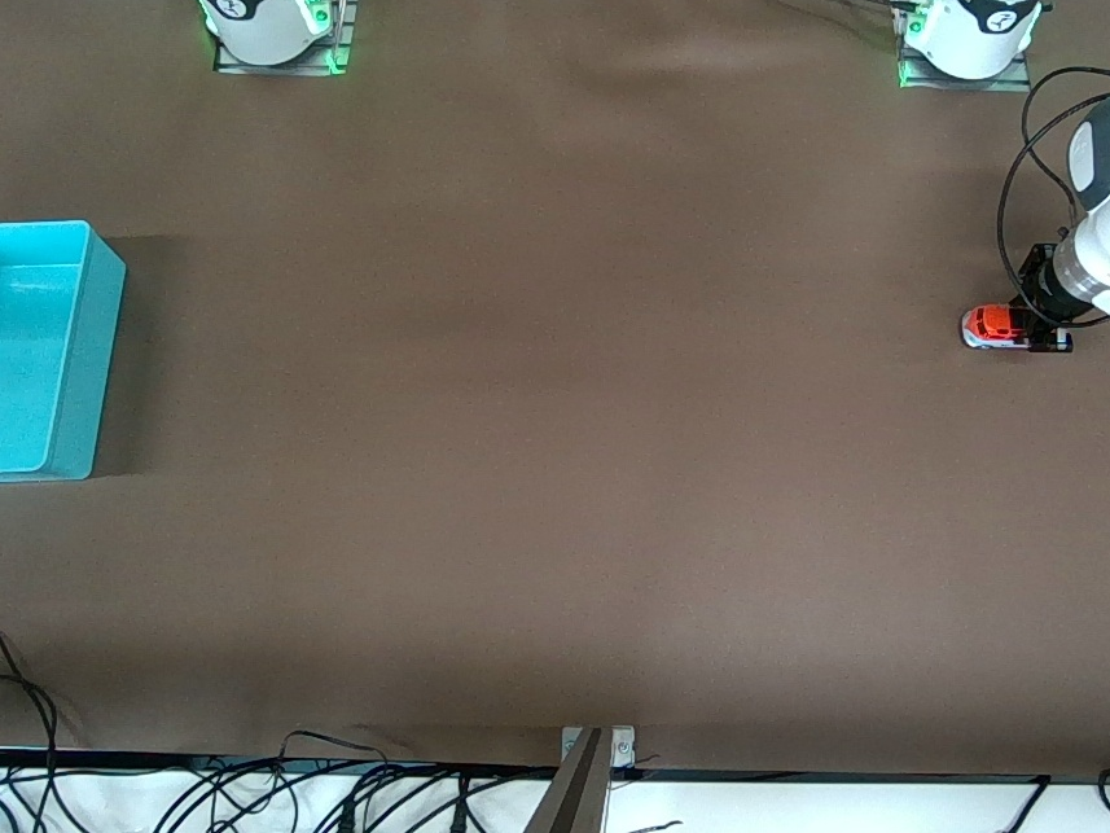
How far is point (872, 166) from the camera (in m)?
1.198
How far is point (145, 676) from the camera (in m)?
0.984
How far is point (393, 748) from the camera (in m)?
0.955
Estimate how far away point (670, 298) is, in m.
1.136
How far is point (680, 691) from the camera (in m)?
0.980
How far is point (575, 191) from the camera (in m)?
1.187
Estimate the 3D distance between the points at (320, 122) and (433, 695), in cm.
80.4
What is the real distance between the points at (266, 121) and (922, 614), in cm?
111.0
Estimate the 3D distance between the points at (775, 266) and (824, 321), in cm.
10.1
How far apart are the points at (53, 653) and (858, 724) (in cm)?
94.1
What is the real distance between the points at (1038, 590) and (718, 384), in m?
0.455
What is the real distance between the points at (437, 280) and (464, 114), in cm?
26.3
